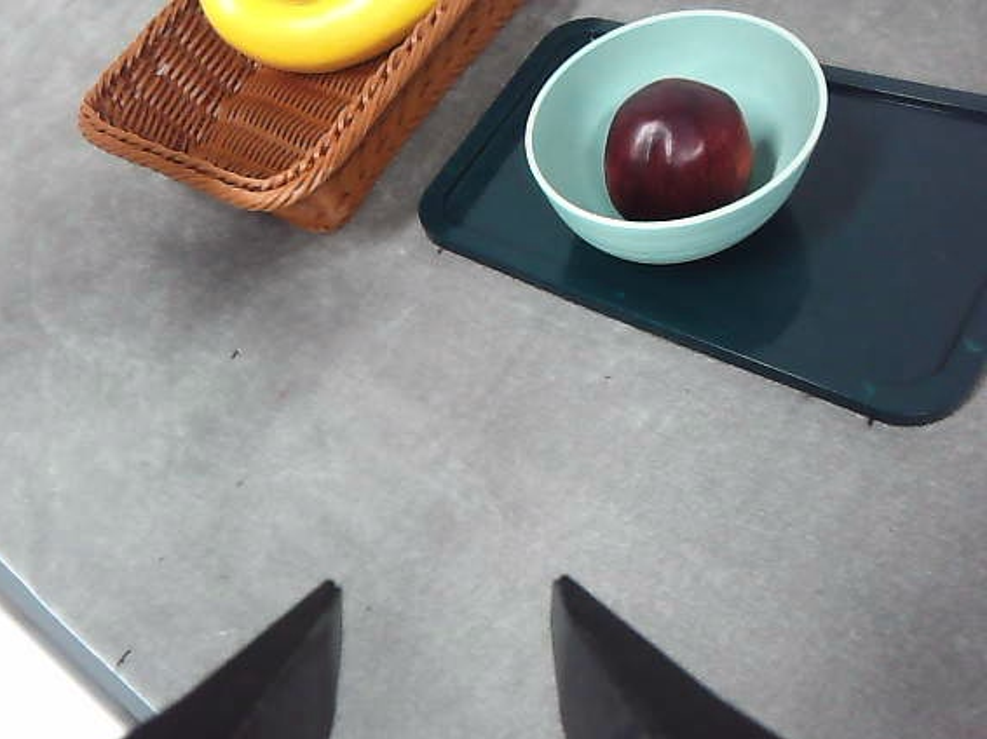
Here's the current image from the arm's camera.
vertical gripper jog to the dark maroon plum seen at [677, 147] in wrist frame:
5.8 cm up
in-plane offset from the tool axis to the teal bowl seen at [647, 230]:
7.9 cm right and 2.9 cm up
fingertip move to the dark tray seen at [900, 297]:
18.5 cm right, 0.1 cm up and 21.1 cm forward
